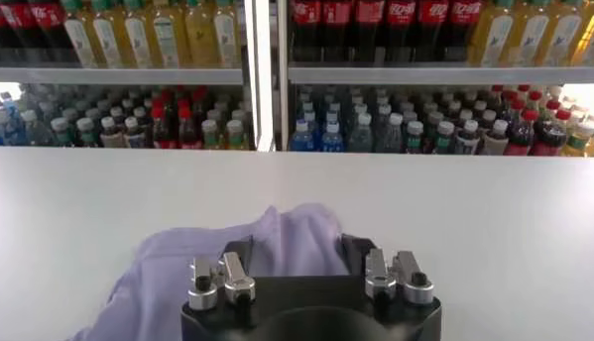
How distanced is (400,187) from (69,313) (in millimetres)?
251

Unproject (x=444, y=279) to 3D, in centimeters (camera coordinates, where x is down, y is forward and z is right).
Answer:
(6.9, 20.8, 9.4)

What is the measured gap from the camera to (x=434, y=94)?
1049mm

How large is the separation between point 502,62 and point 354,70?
0.351 metres

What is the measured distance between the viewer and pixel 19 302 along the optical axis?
0.634 ft

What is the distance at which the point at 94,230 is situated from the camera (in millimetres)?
243

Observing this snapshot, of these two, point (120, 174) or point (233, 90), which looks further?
point (233, 90)

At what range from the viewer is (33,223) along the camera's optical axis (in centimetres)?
24.9

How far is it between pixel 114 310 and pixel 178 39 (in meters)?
0.743

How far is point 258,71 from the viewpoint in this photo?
0.689 meters

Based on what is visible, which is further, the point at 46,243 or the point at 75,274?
the point at 46,243

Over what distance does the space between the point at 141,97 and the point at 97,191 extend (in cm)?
87.3

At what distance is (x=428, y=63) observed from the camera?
2.592 feet

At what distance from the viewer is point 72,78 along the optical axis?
32.16 inches

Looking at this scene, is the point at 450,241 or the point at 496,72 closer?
the point at 450,241

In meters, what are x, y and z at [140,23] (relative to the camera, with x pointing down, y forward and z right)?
(-0.345, 0.768, -0.368)

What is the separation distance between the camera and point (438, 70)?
775mm

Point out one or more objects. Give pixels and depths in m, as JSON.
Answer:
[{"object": "cloth", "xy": [170, 286], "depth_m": 0.203}]
